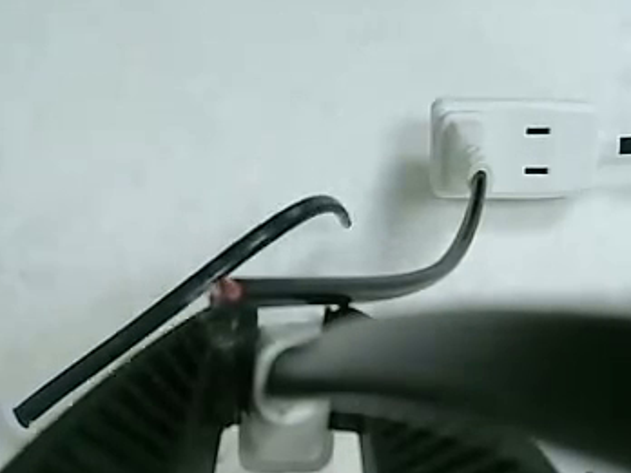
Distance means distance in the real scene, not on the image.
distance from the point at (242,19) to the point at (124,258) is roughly 116 millimeters
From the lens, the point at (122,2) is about 343 millimeters away.
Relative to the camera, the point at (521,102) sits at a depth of 255 millimeters.
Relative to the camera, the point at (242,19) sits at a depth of 330 millimeters.
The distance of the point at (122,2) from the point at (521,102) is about 179 millimeters.
